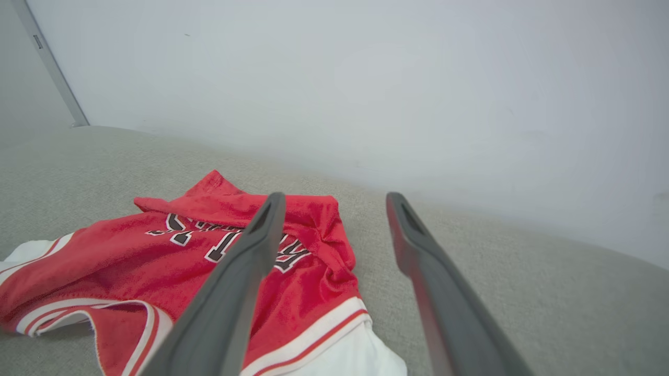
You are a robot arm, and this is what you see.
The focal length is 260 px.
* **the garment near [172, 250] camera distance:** 8.4 inches
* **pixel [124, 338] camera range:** 6.2 inches
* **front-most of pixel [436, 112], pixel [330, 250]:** Pixel [330, 250]
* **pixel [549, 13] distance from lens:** 11.6 inches
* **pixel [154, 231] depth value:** 9.1 inches
